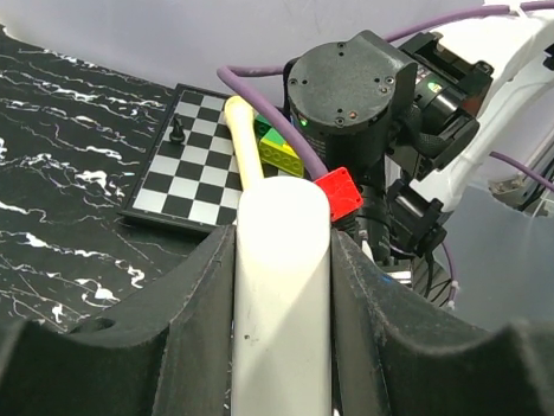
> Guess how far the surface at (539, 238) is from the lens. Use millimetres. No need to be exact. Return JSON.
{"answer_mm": 776}
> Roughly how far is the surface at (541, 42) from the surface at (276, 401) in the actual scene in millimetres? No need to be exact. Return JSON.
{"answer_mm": 362}
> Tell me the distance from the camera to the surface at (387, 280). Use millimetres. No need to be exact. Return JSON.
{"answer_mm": 100}
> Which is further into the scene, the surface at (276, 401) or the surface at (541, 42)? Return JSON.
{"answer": "surface at (541, 42)"}
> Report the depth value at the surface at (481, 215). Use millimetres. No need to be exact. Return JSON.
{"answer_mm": 783}
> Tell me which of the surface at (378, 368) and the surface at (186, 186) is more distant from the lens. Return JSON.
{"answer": "surface at (186, 186)"}
